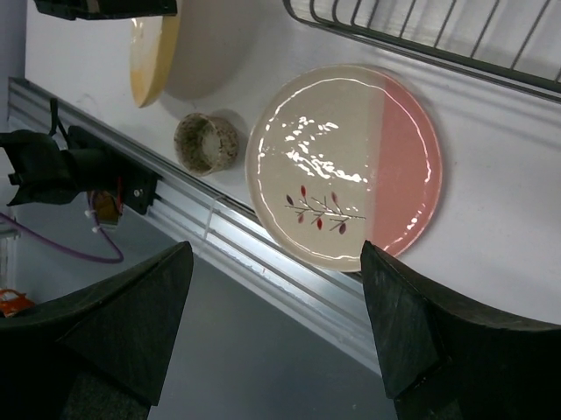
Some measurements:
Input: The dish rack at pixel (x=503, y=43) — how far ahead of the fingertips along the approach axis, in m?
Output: 0.20
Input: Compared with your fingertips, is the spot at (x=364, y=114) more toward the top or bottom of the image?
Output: top
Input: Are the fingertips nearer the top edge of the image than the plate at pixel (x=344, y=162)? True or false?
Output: false
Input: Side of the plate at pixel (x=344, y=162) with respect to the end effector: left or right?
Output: right
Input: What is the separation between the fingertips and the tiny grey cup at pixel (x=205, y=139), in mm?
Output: 317
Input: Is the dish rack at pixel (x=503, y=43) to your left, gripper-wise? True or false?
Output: false
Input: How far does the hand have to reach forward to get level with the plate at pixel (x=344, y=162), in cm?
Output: 18
